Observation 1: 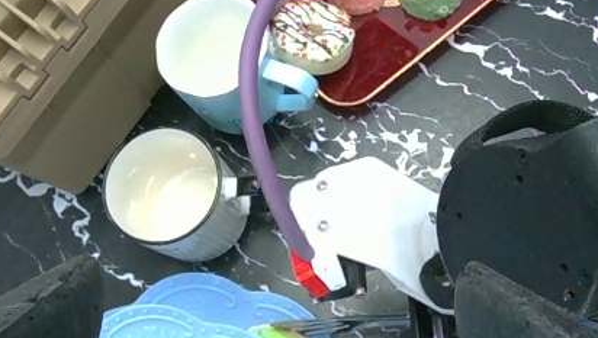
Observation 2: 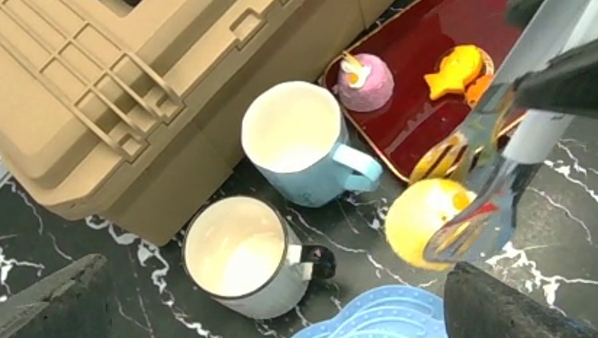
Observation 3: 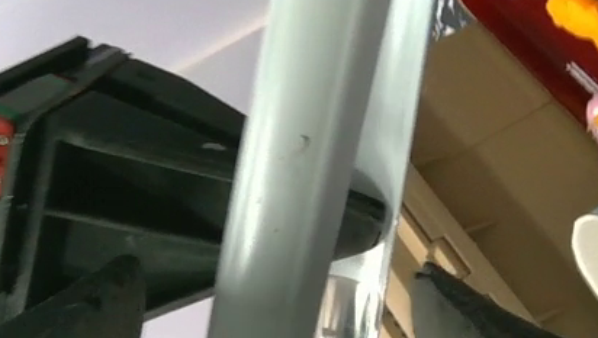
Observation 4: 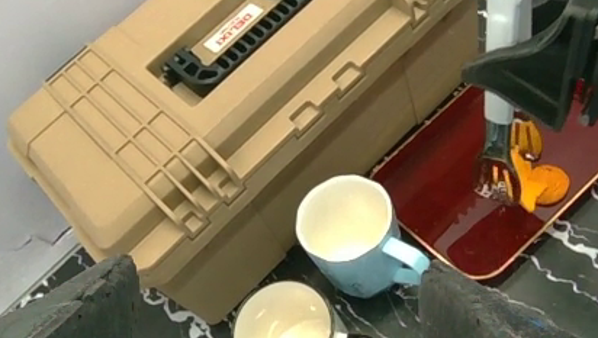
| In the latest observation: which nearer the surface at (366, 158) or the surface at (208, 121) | The surface at (208, 121) |
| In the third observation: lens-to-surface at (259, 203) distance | 10.6 cm |
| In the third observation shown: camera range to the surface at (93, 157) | 14.7 cm |
